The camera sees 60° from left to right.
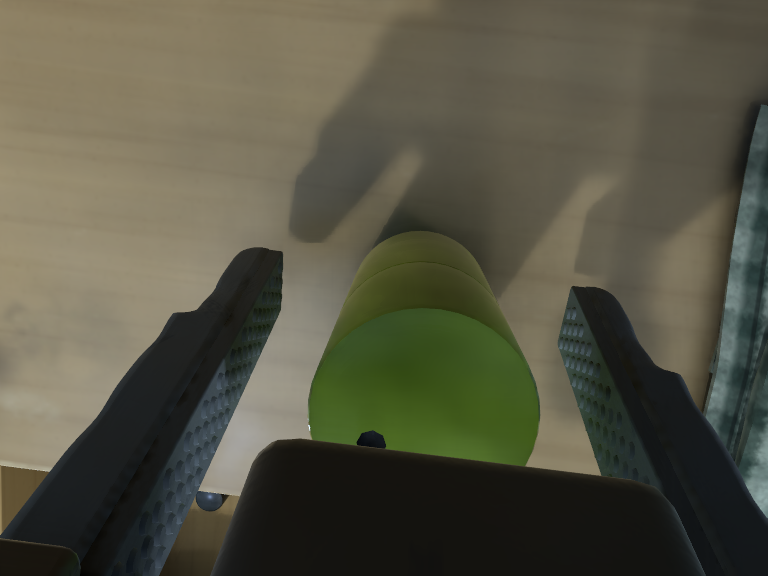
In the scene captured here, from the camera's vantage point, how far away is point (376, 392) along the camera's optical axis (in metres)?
0.110

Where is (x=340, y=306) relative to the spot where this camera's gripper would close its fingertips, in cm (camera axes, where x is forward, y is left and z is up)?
(3.0, 2.3, -0.3)

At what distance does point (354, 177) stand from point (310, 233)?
2.1 centimetres

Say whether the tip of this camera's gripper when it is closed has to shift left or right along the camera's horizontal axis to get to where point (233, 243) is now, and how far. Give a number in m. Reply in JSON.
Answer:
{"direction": "left", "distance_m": 0.054}

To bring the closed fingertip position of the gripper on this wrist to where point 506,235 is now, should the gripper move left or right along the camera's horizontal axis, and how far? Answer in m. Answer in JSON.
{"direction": "right", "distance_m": 0.025}

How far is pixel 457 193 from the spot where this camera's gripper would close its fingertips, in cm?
3.8

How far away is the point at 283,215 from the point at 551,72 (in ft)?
0.275

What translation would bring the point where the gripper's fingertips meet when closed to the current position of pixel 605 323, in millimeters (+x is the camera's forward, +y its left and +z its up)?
(-23, -38, -5)

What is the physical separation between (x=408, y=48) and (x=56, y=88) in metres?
0.099

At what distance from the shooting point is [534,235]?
191 millimetres

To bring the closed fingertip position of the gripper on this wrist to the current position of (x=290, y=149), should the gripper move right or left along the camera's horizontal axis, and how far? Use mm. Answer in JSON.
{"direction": "left", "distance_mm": 36}

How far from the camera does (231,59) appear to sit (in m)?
0.184

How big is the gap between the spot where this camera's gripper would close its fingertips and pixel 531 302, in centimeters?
4.3

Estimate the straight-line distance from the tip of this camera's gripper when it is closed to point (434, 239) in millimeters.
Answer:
18

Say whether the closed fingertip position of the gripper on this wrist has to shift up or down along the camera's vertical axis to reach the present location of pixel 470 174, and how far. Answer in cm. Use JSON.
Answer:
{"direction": "up", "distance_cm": 3.4}

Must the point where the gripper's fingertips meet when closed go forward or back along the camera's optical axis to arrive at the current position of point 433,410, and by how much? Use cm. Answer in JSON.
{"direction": "back", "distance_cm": 5.8}

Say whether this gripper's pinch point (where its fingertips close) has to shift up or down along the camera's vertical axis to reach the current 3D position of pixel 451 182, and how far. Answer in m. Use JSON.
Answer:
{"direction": "up", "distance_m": 0.032}

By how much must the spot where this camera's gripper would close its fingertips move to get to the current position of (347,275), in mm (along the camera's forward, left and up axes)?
(28, 20, 6)

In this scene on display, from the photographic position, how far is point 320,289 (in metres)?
0.197

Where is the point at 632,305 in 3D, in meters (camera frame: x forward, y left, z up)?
(0.194, -0.072, -0.005)
